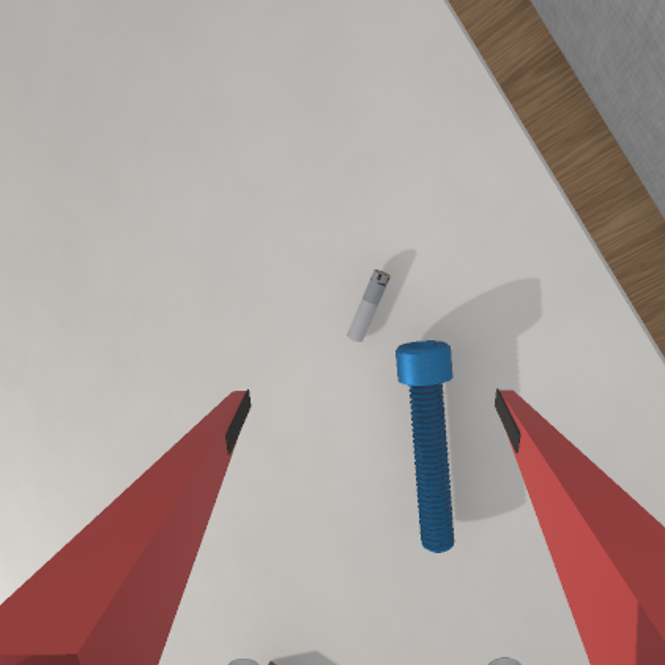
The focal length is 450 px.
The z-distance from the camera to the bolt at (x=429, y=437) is 9.7in.
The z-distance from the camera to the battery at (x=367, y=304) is 10.3in.
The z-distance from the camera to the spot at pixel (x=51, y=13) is 13.1in.
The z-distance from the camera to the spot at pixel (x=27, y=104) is 14.0in.
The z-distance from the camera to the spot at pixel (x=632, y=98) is 21.6in.
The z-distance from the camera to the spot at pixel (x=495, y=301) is 9.6in.
